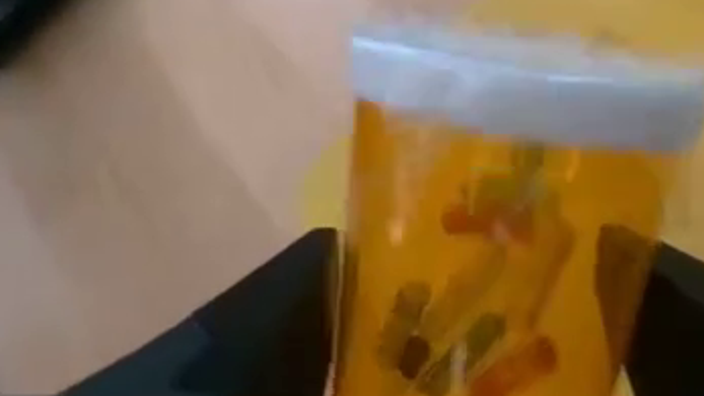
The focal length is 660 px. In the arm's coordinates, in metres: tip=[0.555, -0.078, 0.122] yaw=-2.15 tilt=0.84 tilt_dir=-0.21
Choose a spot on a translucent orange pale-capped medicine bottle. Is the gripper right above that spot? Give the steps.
Translucent orange pale-capped medicine bottle: pixel (504, 254)
Going straight down, the gripper lands at: (481, 253)
Error right in the picture ≈ 0.010 m
Error up in the picture ≈ -0.006 m
Picture right, in the arm's axes = (cos(yaw), sin(yaw)) = (cos(-2.15), sin(-2.15)) = (-0.547, -0.837)
Picture up, in the arm's axes = (-sin(yaw), cos(yaw)) = (0.837, -0.547)
Move = error right × picture right + error up × picture up = 0.010 × (-0.547, -0.837) + (-0.006) × (0.837, -0.547) = (-0.010, -0.005) m
New position = tip + move = (0.555, -0.078) + (-0.010, -0.005) = (0.545, -0.083) m
Distance to move = √((-0.010)² + (-0.005)²) = 0.011 m
Lined up (within 0.02 m)? 0.011 < 0.02, so yes
